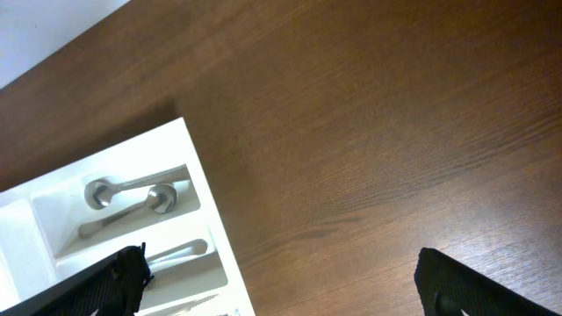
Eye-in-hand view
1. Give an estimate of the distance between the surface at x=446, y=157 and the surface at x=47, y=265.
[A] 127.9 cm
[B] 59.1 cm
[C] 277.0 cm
[B] 59.1 cm
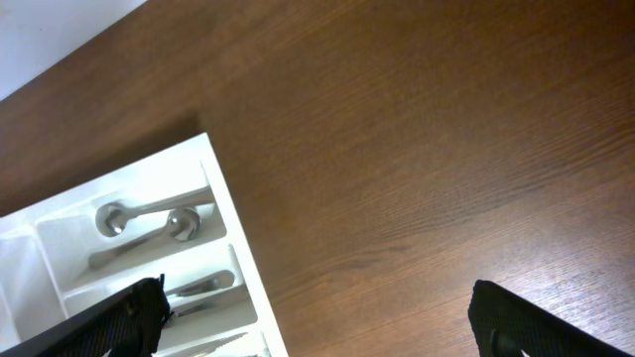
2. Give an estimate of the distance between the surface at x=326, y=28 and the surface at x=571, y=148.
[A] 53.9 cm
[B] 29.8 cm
[B] 29.8 cm
